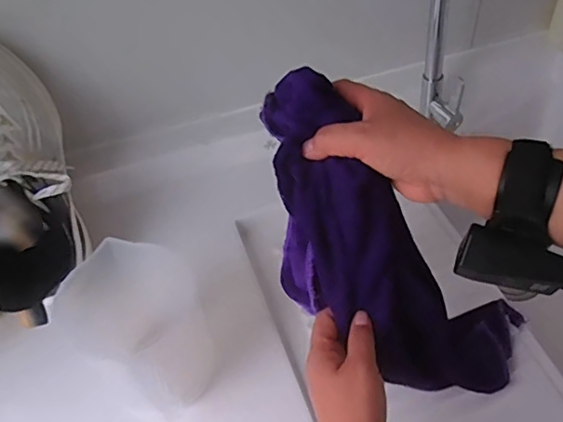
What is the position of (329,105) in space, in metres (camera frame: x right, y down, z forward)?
(0.035, -0.071, 0.372)

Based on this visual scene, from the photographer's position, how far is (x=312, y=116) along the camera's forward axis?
1.239ft

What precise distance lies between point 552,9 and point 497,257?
0.665 metres

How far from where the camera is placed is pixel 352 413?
359 millimetres

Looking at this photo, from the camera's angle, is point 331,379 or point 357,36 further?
point 357,36

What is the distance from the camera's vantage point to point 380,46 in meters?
0.774

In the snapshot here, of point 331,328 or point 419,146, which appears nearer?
point 419,146

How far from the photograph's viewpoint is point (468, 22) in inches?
30.65

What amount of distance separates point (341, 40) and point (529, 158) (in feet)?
1.759

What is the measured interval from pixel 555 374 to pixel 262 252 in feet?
1.219

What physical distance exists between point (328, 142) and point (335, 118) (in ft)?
0.057

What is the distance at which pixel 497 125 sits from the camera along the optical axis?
0.804m

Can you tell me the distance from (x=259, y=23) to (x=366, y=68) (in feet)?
0.584

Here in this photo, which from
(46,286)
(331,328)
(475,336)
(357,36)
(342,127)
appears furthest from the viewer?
(357,36)

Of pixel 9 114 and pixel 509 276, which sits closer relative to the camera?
pixel 509 276

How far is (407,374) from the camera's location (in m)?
0.462

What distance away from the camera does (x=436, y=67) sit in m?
0.701

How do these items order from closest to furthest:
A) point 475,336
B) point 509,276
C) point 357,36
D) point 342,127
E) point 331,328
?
1. point 509,276
2. point 342,127
3. point 331,328
4. point 475,336
5. point 357,36

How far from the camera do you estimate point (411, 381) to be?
46.8 centimetres

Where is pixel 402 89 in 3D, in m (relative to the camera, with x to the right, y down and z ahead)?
(0.182, -0.179, 0.789)

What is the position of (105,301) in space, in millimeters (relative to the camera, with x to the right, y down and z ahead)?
(-174, 94, 586)

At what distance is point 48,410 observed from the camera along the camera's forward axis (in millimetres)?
700

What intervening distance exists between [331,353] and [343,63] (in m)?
0.553
